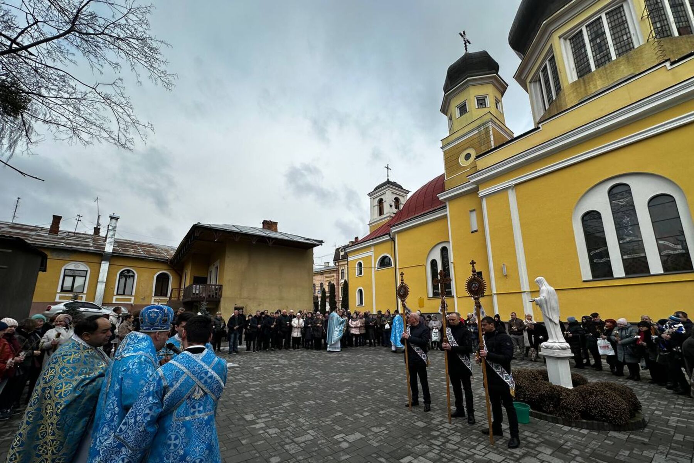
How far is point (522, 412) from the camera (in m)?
5.215
